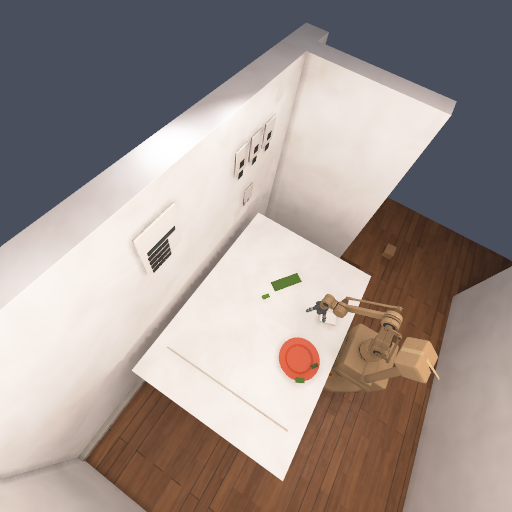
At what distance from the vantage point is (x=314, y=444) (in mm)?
2518

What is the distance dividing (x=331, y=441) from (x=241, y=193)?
91.01 inches

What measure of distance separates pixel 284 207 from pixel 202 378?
6.698 ft

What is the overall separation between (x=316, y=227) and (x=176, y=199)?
207.2 centimetres

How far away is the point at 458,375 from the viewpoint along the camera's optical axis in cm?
263.2

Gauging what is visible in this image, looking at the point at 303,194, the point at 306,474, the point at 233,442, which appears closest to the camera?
the point at 233,442

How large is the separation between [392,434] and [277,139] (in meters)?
2.856

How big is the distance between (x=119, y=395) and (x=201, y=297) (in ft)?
3.444

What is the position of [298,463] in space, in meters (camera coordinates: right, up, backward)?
(0.361, -1.764, -2.434)

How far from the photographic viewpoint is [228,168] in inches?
73.61

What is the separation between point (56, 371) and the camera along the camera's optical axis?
1.355 meters

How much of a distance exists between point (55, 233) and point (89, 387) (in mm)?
1166

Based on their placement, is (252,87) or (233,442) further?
(233,442)

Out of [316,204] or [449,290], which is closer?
[316,204]

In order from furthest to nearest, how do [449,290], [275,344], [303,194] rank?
[449,290]
[303,194]
[275,344]

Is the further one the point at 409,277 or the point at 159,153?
the point at 409,277

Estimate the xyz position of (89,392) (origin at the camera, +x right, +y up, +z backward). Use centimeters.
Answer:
(-104.4, -85.6, -179.6)

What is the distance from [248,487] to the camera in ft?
7.581

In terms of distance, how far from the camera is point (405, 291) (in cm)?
341.4

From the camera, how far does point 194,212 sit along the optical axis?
69.58 inches

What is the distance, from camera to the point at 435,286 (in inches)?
137.99

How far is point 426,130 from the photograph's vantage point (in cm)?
195.7

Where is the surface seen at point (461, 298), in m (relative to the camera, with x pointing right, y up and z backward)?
(2.348, -0.486, -3.273)
